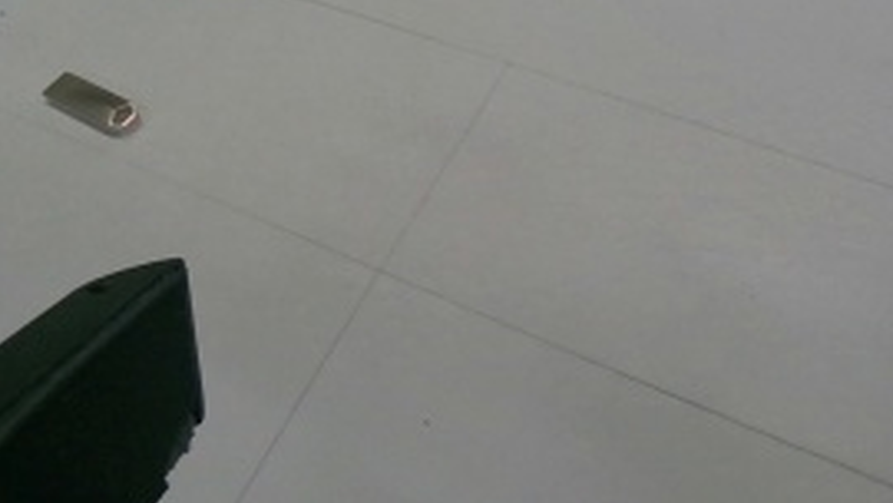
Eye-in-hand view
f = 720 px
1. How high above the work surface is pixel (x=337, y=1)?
0.0 centimeters
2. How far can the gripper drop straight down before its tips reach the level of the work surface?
9.0 centimeters
